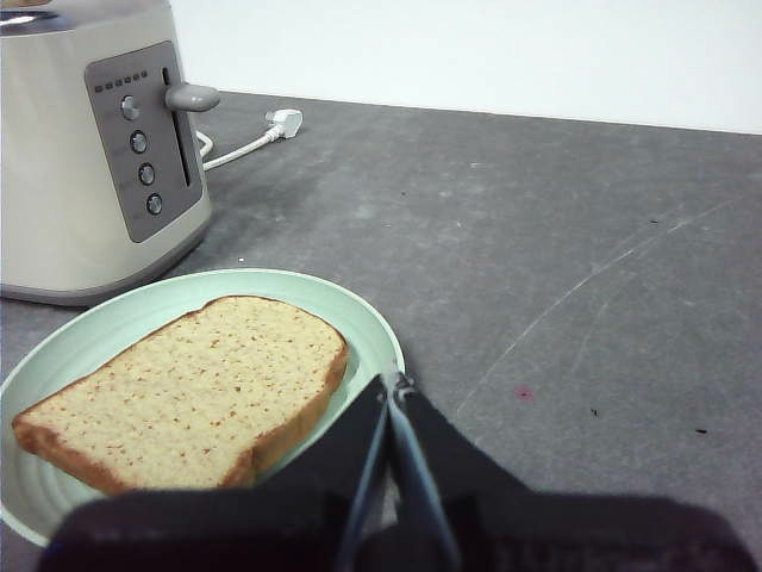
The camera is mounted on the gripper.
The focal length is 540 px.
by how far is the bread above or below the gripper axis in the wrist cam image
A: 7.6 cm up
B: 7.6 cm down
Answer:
B
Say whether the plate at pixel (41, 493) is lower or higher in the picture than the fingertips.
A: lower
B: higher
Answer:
A
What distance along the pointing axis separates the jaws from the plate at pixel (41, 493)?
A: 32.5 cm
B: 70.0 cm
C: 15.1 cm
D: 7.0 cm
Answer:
D
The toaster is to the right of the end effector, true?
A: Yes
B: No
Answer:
B
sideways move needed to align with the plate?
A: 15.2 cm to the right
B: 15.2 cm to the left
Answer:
B
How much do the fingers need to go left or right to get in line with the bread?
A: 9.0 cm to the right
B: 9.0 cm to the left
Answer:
B
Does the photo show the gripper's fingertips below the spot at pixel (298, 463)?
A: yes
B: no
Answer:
B
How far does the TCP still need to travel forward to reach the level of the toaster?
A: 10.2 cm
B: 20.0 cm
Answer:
B
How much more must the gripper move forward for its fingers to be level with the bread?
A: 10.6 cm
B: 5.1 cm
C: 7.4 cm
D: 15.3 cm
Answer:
A
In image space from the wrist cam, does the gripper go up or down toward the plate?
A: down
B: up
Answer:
A
